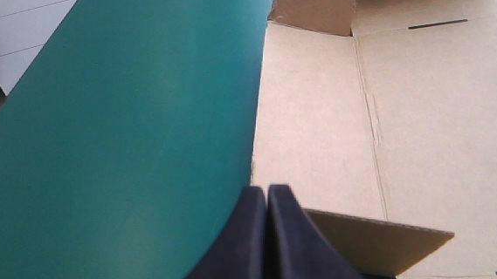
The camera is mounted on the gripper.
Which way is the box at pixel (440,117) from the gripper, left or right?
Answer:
Right
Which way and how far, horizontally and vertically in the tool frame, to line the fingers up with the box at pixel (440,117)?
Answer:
Right by 15.1 centimetres, down by 6.8 centimetres
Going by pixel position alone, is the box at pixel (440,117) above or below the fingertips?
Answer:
Above
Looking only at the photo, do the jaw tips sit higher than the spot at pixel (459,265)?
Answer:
Yes
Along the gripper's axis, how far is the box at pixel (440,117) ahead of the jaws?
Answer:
23.7 centimetres
